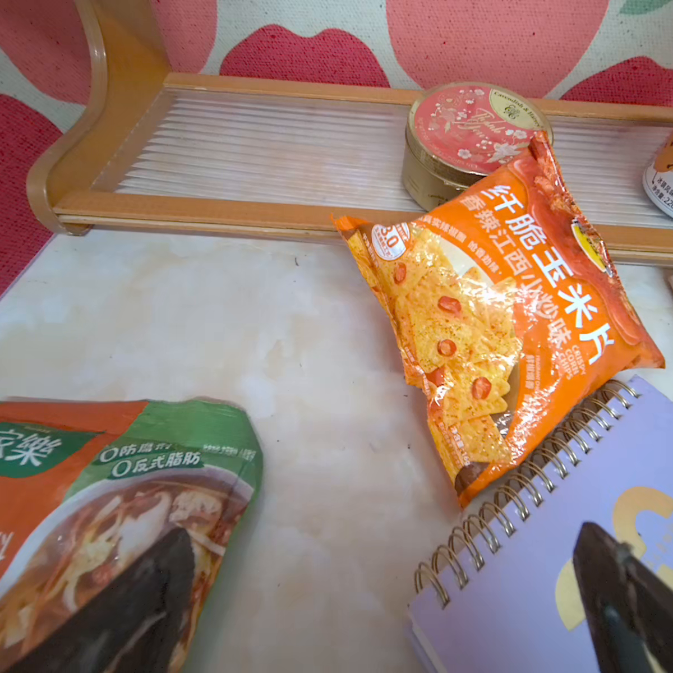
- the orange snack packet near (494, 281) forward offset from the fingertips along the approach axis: 3 inches
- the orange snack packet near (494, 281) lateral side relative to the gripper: right
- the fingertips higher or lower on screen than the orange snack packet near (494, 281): lower
